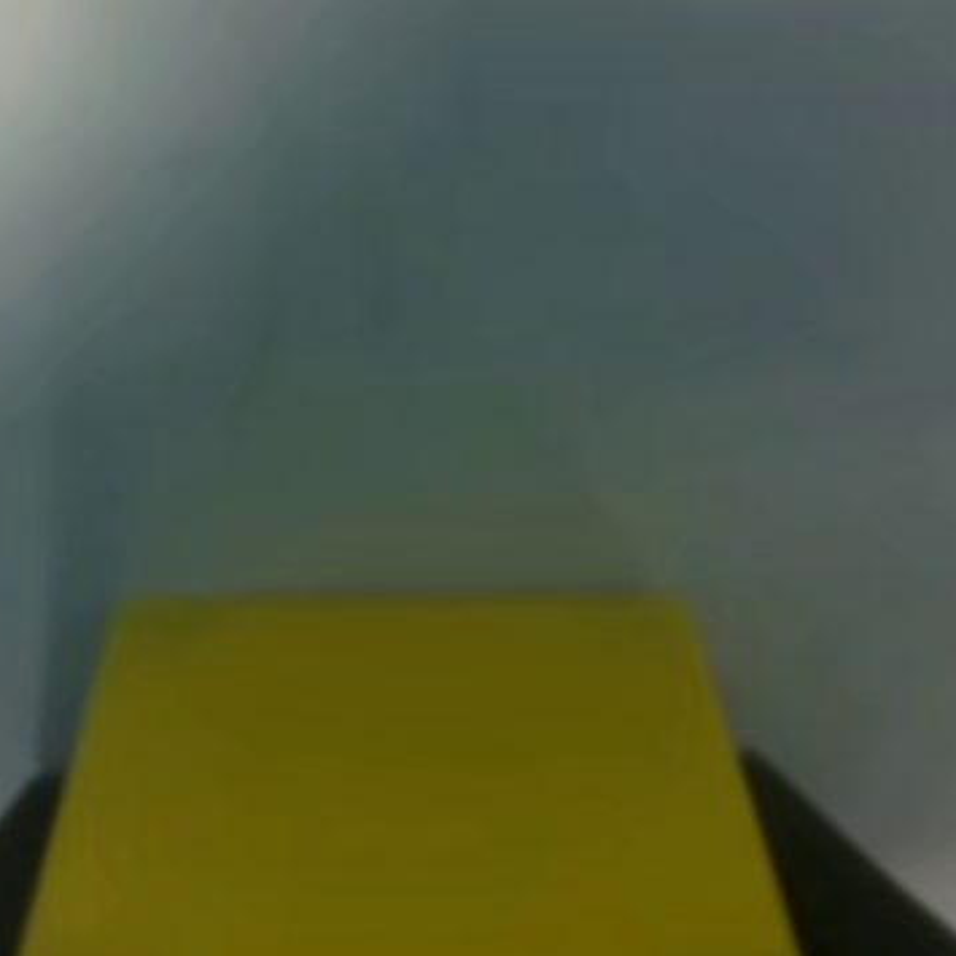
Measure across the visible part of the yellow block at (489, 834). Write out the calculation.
True size ≈ 4.0 cm
Edges: (52, 834), (760, 834)
Size in the image = 760 − 52 = 708 px
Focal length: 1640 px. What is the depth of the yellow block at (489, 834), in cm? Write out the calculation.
Depth = focal length × true size ÷ size in the image = 1640 × 4.0 ÷ 708 = 9.3 cm
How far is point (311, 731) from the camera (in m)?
0.10
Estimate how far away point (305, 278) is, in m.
0.11
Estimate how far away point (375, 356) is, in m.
0.11
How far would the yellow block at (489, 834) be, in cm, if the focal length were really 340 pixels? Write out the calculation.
Depth = focal length × true size ÷ size in the image = 340 × 4.0 ÷ 708 = 1.9 cm
